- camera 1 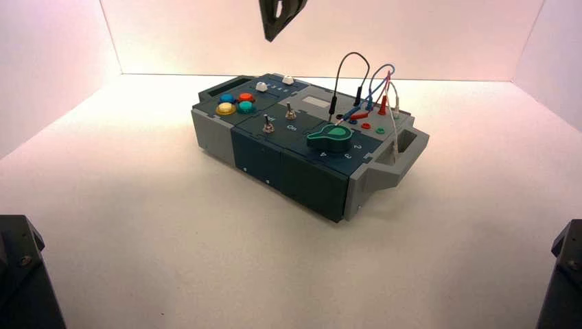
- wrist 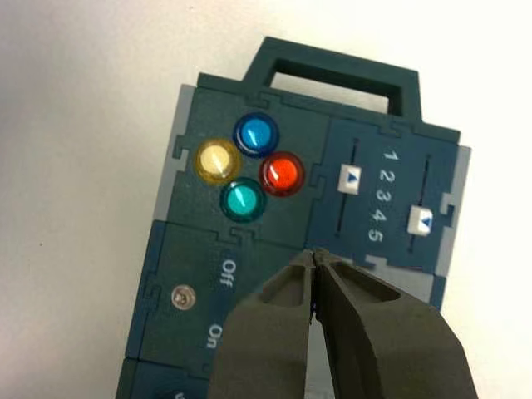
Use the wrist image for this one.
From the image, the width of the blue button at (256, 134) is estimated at 3.0 cm.
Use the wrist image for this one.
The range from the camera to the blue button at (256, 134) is 24.4 cm.
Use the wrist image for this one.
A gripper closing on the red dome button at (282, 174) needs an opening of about 3.1 cm.
